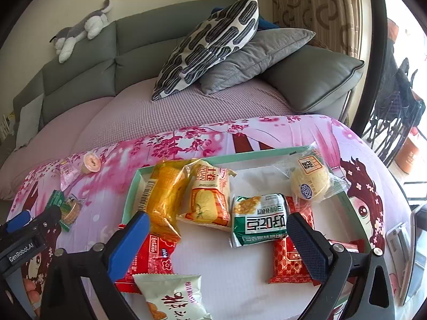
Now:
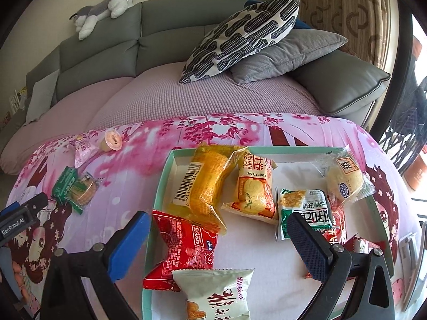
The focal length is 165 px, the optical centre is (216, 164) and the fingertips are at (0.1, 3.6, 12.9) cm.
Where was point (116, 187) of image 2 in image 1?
[96, 205]
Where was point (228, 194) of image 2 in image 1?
[186, 205]
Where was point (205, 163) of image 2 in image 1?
[159, 179]
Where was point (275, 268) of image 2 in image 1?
[235, 275]
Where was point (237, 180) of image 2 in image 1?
[190, 192]
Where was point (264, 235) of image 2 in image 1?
[221, 242]
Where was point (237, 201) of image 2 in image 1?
[190, 212]
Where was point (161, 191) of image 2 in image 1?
[128, 207]
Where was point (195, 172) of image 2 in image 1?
[151, 188]
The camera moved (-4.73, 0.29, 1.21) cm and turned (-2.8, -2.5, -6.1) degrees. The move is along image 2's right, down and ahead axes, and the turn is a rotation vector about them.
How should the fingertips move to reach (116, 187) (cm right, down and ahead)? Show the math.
In image 1: (96, 205)
Lens distortion: too large to triangulate
Estimated depth ≈ 22.2 cm
Right of the camera ≈ -15.6 cm
Down from the camera ≈ 3.5 cm
From the fingertips = (right, down, depth) - fingertips = (-15.6, 3.5, 22.2) - (0.1, 3.6, 12.9) = (-15.7, -0.1, 9.3) cm
Between the fingers? no
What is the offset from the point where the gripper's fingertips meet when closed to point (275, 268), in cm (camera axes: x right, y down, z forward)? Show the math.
In image 1: (235, 275)
Lens distortion: too large to triangulate
Estimated depth ≈ 14.1 cm
Right of the camera ≈ 6.2 cm
Down from the camera ≈ 11.1 cm
From the fingertips = (right, down, depth) - fingertips = (6.2, 11.1, 14.1) - (0.1, 3.6, 12.9) = (6.1, 7.5, 1.2) cm
Between the fingers? no
